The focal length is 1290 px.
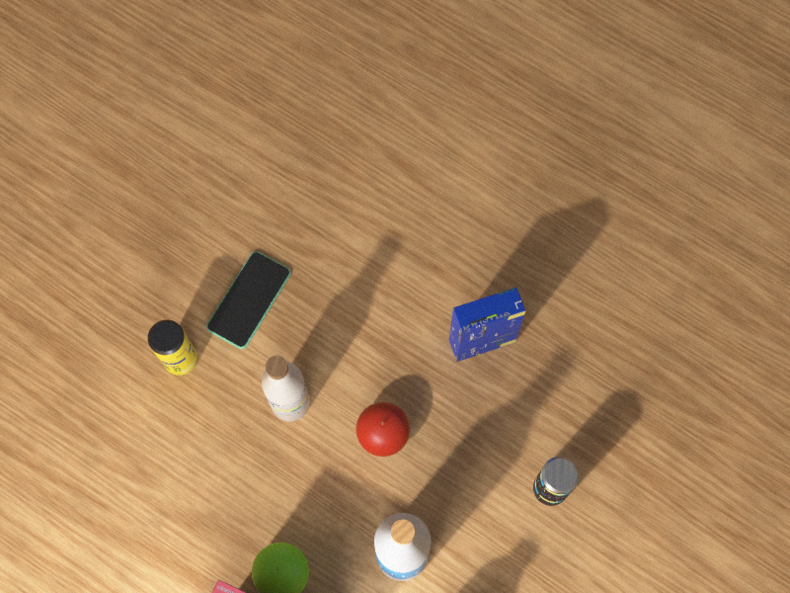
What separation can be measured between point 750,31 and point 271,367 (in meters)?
1.014

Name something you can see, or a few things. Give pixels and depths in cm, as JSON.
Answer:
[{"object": "bottle", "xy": [285, 389], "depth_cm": 180.7}, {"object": "box", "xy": [486, 324], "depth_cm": 182.6}]

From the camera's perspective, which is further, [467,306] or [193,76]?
[193,76]

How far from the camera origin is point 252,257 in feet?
6.663

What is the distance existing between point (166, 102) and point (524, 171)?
0.597 m

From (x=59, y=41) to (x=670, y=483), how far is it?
48.01 inches

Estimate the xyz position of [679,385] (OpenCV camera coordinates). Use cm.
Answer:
(43.6, 13.7, 197.7)

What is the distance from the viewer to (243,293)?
79.29 inches

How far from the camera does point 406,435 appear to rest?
190.2cm

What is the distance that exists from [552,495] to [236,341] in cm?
53.9

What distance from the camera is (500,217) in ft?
6.748

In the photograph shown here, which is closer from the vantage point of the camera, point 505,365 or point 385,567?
point 385,567

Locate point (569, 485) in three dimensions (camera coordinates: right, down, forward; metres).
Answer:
(0.243, 0.264, 1.799)

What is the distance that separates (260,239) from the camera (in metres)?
2.048

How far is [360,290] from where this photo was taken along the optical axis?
202.3 centimetres

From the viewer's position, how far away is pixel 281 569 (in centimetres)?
182.4

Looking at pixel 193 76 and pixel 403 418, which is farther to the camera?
pixel 193 76

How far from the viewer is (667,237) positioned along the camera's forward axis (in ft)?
6.713
